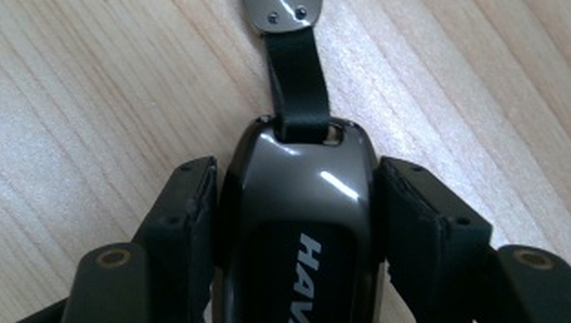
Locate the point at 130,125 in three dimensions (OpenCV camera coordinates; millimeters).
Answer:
(-42, -10, 105)

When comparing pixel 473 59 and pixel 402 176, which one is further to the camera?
pixel 473 59

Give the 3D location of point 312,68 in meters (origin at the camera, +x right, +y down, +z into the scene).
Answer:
(0.006, -0.021, 0.089)

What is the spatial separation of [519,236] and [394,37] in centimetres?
6.4

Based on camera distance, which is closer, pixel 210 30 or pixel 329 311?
pixel 329 311

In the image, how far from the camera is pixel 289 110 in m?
0.08

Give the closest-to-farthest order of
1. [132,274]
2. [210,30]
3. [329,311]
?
[132,274], [329,311], [210,30]

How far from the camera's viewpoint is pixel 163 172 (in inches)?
4.20

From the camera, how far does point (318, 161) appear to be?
0.08 m

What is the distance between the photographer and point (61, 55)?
103mm

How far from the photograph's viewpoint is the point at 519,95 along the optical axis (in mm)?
110

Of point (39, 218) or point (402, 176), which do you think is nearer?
point (402, 176)

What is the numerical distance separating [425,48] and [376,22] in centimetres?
1.5

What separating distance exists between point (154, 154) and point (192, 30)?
0.04 m

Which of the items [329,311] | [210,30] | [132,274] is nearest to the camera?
[132,274]

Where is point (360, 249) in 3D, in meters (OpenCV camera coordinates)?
(0.015, 0.017, 0.079)

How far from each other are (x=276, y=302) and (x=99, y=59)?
3.05 inches

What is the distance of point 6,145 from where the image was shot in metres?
0.10

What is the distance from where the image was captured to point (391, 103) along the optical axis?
108mm

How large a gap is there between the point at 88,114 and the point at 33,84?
1.7cm

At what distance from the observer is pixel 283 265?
0.259ft

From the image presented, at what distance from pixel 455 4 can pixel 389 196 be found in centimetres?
5.9

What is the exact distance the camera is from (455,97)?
0.357 ft
